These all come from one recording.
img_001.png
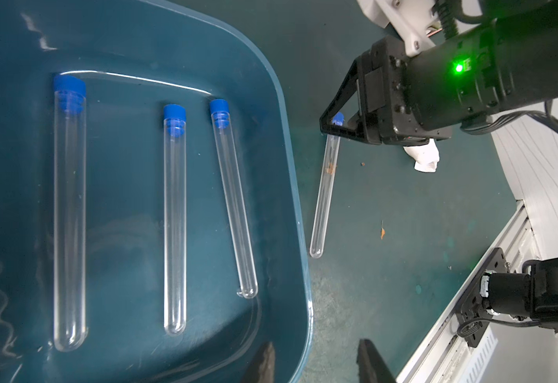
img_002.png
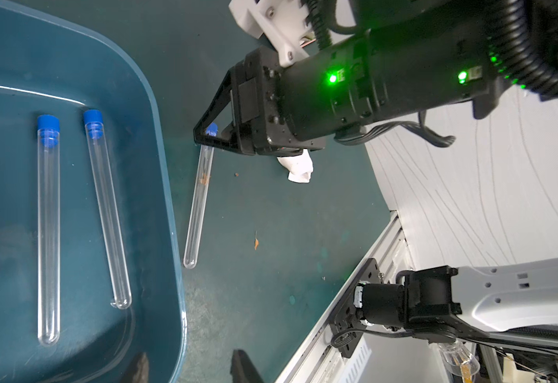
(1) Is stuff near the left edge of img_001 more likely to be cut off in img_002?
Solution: yes
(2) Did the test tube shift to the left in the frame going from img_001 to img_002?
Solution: yes
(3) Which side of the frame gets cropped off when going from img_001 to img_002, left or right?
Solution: left
